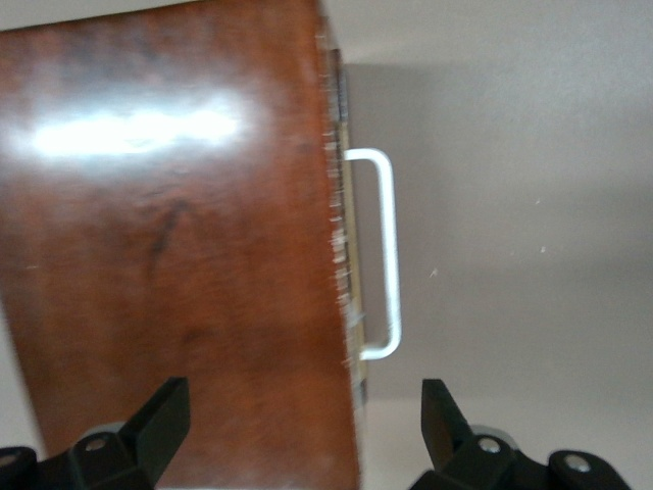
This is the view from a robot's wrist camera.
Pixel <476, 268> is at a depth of 45.3 centimeters.
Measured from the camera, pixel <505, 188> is 42.9 centimeters away.
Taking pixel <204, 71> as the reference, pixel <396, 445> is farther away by 28.9 centimeters.
